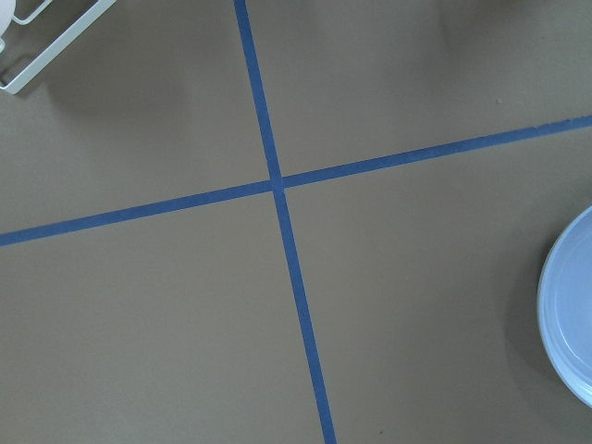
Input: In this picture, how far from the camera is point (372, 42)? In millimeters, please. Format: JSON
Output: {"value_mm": 372}
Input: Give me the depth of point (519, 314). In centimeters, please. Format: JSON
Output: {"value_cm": 37.4}
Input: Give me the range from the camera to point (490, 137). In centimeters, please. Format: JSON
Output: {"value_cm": 37.5}
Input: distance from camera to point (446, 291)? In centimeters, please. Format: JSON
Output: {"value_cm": 37.2}
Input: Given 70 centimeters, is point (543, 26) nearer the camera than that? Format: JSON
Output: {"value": true}
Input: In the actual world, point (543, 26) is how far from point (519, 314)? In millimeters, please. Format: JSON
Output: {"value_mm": 255}
